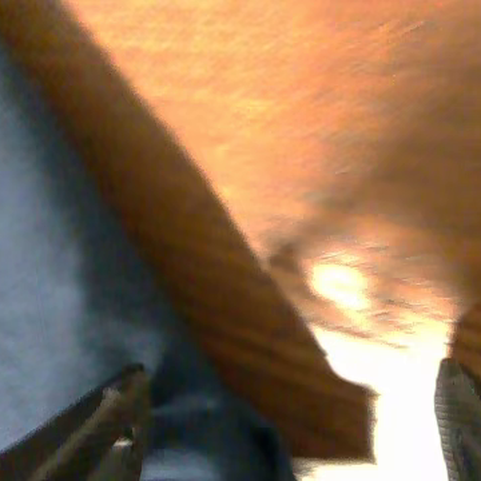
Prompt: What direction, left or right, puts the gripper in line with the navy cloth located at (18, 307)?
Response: Left.

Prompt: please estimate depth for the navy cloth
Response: 15.0 cm.

